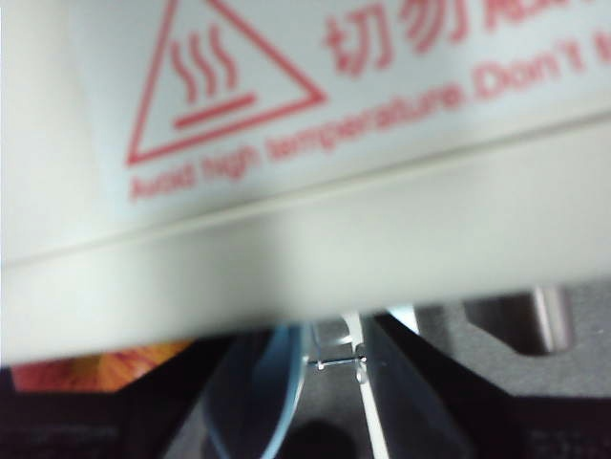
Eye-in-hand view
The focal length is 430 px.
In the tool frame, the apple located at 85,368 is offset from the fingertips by 0.064 m left, 0.008 m down and 0.016 m back.
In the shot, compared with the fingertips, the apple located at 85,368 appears lower.
